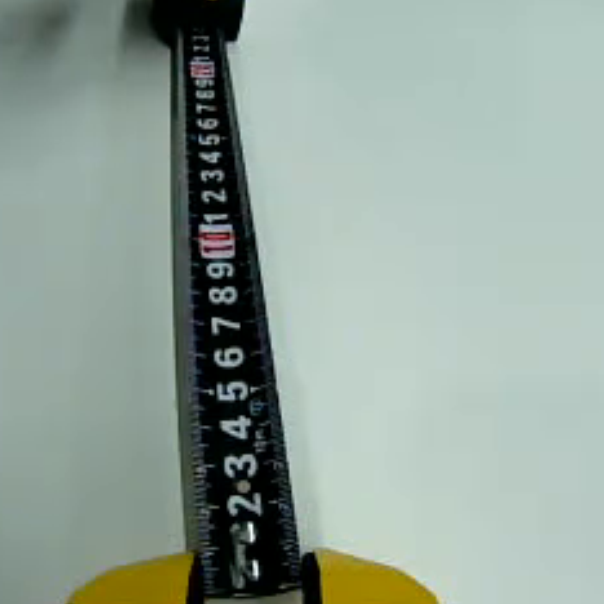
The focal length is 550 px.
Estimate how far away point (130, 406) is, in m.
0.15
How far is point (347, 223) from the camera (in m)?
0.19
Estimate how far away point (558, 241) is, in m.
0.19
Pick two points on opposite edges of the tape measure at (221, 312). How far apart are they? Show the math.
Real size ~ 2.4 cm
Opposite edges: (180, 318), (264, 306)
Apparent size = sqrt((264 - 180)**2 + (318 - 306)**2) = 85 px
